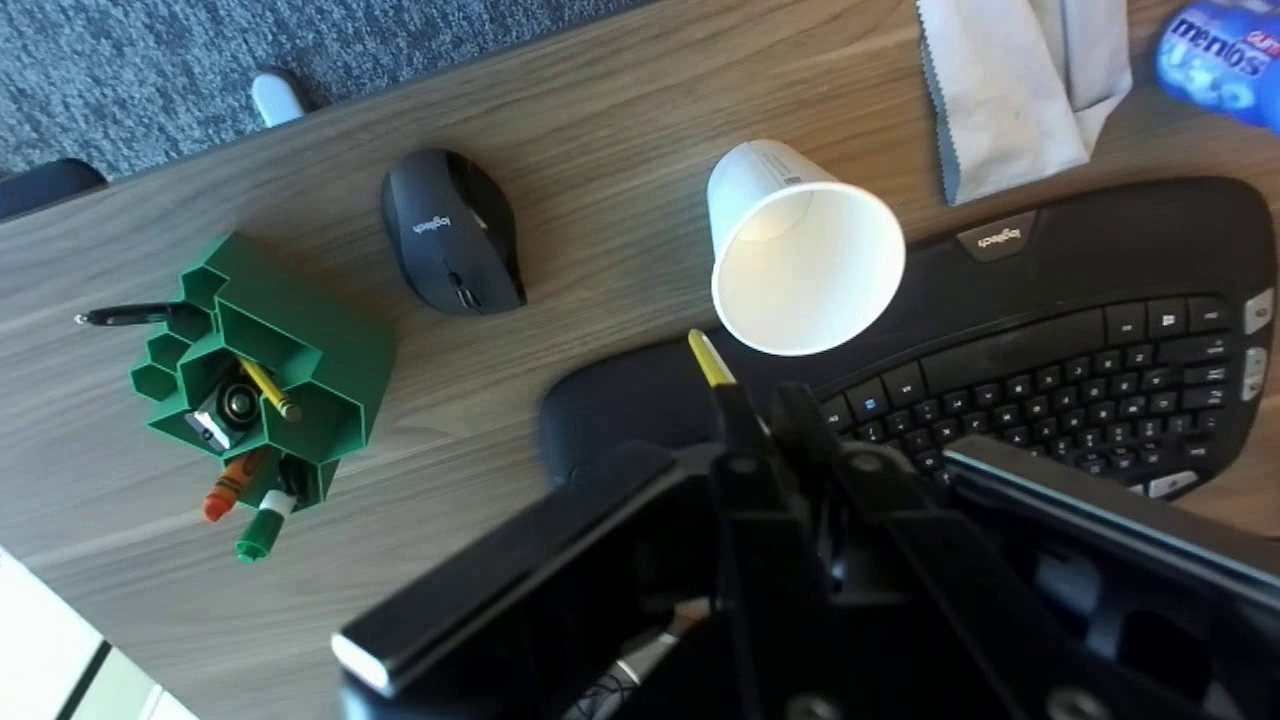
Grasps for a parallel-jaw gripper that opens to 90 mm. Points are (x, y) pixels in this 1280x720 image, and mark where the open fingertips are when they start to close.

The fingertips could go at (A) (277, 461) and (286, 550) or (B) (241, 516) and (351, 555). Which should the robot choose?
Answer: A

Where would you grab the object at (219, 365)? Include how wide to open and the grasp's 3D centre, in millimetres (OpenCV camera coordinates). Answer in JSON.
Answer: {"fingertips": [[198, 463], [314, 512]], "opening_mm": 65, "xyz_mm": [-212, 72, 409]}

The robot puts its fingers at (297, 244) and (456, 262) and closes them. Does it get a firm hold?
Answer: No

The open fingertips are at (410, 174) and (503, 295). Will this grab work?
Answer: No

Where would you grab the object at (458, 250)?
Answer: [[386, 252], [530, 214]]

